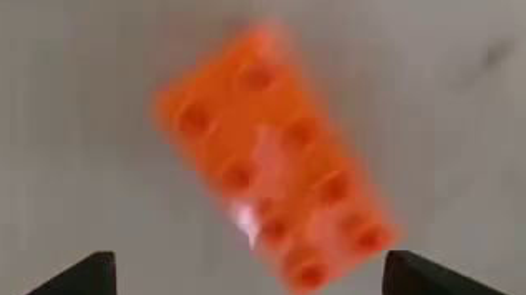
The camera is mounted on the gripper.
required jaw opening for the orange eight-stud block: 3.0 centimetres.
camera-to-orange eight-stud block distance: 12.0 centimetres.
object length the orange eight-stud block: 6.0 centimetres.
